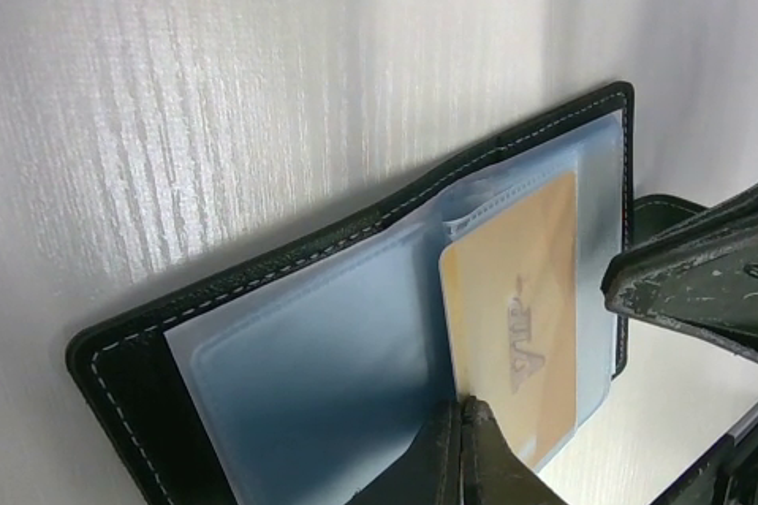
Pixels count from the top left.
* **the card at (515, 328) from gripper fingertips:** 2.7 cm
